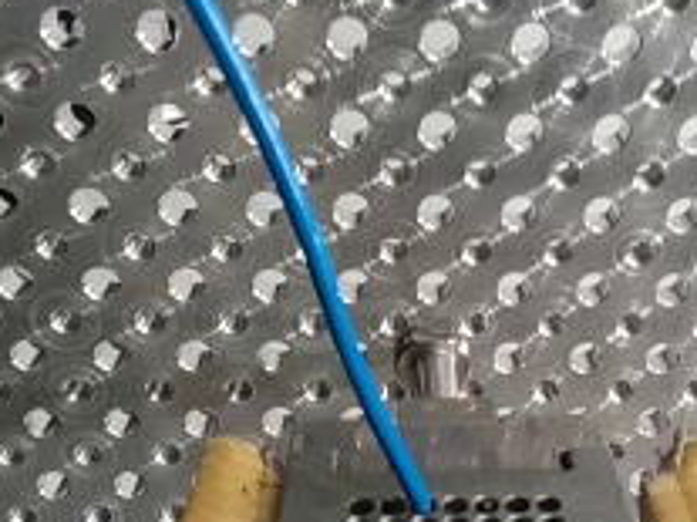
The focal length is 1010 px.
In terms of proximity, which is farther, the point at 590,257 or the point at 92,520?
the point at 92,520

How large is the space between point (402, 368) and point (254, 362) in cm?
3.8

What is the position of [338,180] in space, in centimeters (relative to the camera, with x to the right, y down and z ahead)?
(-0.2, -1.9, 23.8)

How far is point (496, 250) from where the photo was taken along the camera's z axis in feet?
0.80

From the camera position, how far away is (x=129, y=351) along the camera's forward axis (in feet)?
0.85

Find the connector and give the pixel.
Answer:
(486, 500)

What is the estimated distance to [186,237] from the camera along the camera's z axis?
246 millimetres

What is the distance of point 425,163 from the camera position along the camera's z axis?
235 millimetres

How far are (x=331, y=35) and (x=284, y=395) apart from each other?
93 mm

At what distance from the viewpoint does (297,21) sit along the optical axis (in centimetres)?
22.4

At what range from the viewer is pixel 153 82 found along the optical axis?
231 mm

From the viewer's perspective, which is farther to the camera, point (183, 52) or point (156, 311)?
point (156, 311)

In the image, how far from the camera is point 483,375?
0.26 m

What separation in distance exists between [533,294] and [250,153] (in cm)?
7.6

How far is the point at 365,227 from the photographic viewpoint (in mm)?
243

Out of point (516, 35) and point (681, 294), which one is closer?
point (516, 35)

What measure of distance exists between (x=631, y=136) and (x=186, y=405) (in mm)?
130

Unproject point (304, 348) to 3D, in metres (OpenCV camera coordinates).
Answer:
(-0.011, 0.022, 0.258)
